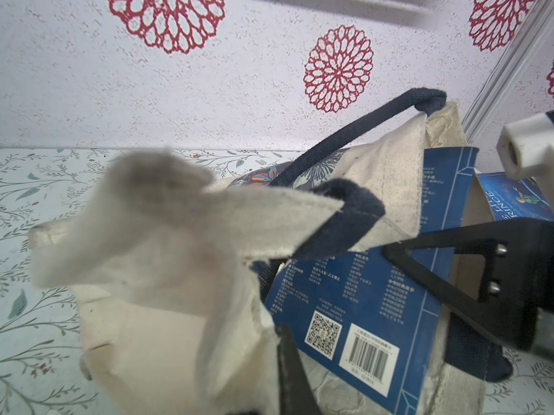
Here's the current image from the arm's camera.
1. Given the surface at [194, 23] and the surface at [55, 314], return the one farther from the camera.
the surface at [194, 23]
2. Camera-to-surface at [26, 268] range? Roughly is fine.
273 millimeters
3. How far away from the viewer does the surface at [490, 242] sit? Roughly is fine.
131 millimeters
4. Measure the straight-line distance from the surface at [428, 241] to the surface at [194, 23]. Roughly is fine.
495 millimeters
